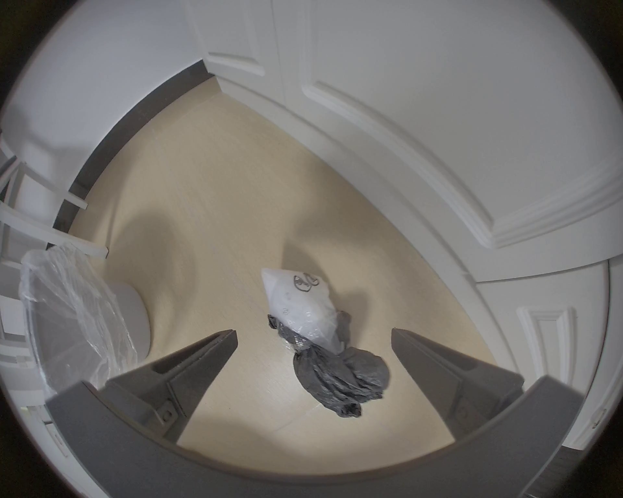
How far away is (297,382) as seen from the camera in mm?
225

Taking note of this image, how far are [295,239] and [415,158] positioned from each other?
0.20 m

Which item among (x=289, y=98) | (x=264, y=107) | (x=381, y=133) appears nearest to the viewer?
(x=381, y=133)

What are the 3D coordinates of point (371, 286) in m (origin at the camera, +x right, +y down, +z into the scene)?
(0.099, 0.060, 0.261)

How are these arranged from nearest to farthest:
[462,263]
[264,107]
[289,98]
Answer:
[462,263], [289,98], [264,107]

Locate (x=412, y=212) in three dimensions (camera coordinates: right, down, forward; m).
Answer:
(0.142, -0.051, 0.209)

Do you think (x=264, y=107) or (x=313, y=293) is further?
(x=264, y=107)

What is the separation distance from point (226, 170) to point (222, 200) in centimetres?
7.5

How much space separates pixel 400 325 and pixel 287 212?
0.897 feet

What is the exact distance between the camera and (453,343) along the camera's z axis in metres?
0.24

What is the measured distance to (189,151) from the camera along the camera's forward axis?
0.33 metres

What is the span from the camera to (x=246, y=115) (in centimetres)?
35.3

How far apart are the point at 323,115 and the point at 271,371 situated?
387 millimetres

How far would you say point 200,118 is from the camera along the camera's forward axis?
1.181 feet

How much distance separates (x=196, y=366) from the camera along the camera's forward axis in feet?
0.17

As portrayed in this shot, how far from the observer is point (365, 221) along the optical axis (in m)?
0.28

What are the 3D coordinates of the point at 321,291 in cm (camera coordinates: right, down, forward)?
(1.3, 5.2, 20.6)

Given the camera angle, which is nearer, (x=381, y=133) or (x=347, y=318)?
(x=381, y=133)

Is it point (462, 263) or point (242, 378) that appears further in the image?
point (242, 378)

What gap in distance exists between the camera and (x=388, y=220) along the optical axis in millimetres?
283

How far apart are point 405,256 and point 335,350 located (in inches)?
7.80

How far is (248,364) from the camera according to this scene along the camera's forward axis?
23.0 cm

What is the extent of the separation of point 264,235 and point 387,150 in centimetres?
22.1
